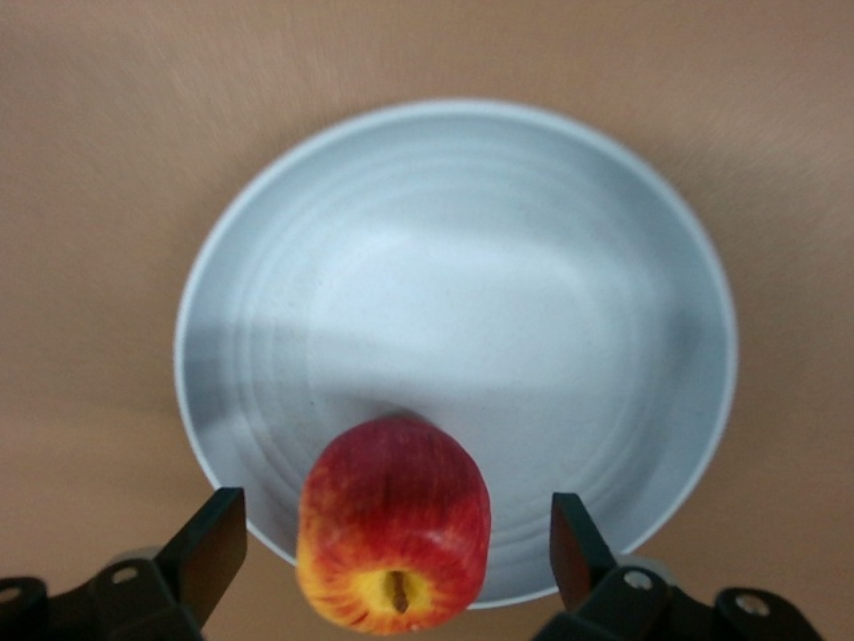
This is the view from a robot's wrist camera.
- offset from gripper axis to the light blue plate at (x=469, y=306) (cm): 2.4 to the right and 6.7 up
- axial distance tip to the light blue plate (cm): 3.7
